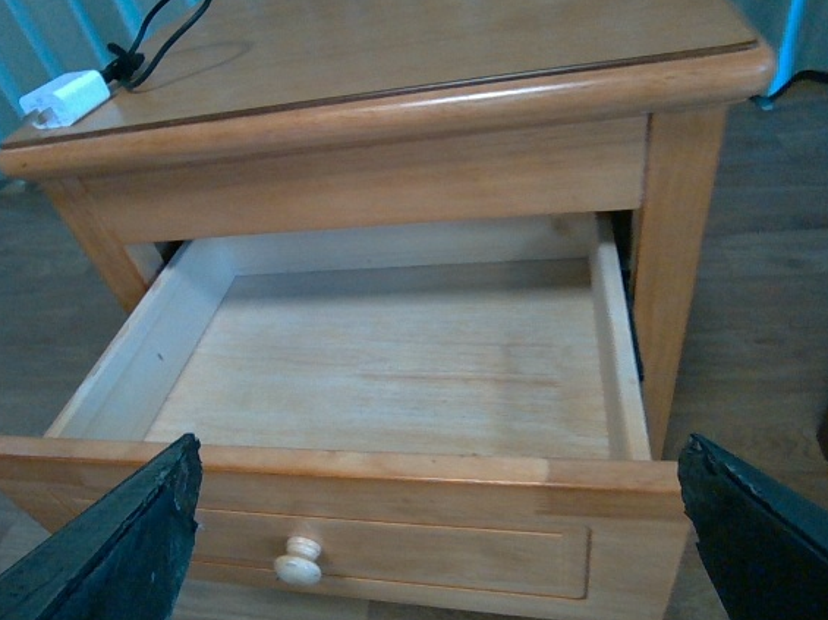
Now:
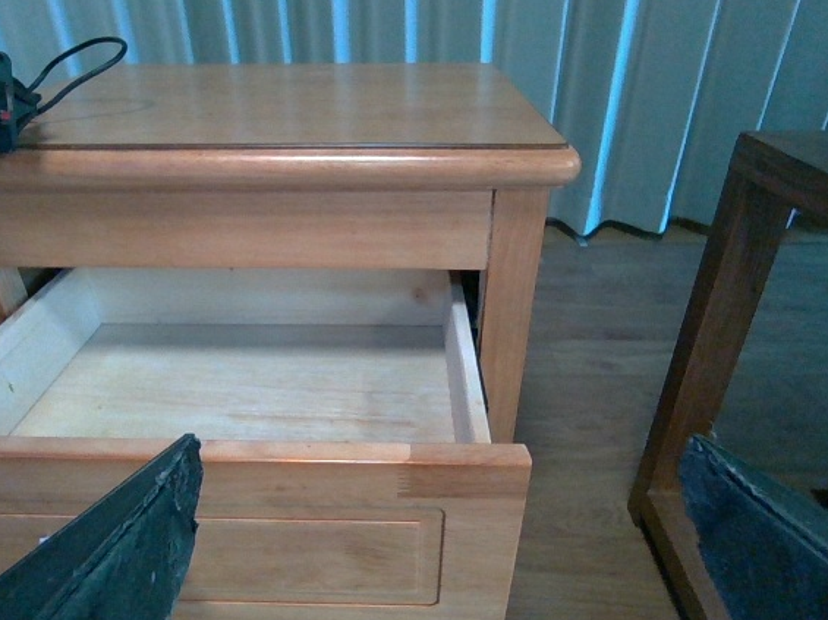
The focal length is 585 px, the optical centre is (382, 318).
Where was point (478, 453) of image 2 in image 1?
[630, 475]
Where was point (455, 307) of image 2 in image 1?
[602, 249]
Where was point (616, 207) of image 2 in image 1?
[815, 53]
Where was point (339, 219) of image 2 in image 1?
[459, 167]
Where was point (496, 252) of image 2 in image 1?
[653, 187]
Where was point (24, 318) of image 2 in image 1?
[162, 289]
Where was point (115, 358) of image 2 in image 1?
[250, 313]
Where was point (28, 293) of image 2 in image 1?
[164, 260]
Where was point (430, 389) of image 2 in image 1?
[575, 339]
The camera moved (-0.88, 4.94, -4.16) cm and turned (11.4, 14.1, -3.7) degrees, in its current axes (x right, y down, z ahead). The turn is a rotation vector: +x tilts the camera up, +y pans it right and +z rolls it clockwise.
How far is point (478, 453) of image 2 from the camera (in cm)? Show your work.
In image 1: (630, 475)
Lens distortion: small
With the camera's turn undone = (630, 475) rotated by (-11.4, -14.1, 3.7) degrees = (471, 604)
Shift in y = 604 - 453 = 151 px
Pixels from centre = 604 - 318 = 286 px
Depth = (focal length · move down - pixels from centre · move ahead) / shift = (585 · 4.94 - 286 · (-4.16)) / 151 = (2889.9 - (-1189.76)) / 151 = 4079.66 / 151 = 27.0 cm
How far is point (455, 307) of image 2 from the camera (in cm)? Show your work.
In image 1: (602, 249)
Lens distortion: small
With the camera's turn undone = (602, 249) rotated by (-11.4, -14.1, 3.7) degrees = (448, 376)
Shift in y = 376 - 307 = 69 px
Pixels from centre = 376 - 318 = 58 px
Depth = (focal length · move down - pixels from centre · move ahead) / shift = (585 · 4.94 - 58 · (-4.16)) / 69 = (2889.9 - (-241.28)) / 69 = 3131.18 / 69 = 45.4 cm
